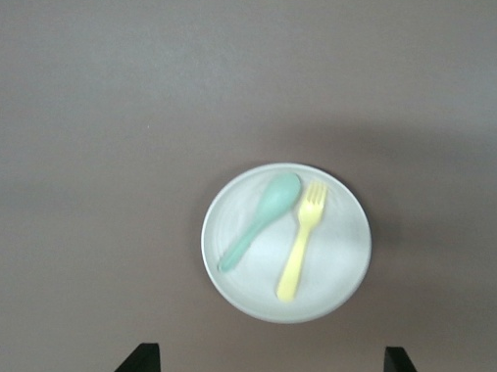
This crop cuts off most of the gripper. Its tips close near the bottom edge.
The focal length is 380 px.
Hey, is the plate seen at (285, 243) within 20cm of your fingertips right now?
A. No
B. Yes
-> A
